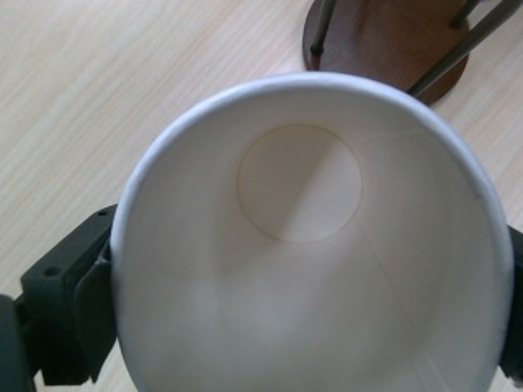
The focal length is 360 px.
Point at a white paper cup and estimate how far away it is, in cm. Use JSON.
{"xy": [311, 240], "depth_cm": 15.0}
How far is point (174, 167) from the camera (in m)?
0.077
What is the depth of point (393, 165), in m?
0.095
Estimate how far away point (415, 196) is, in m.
0.089
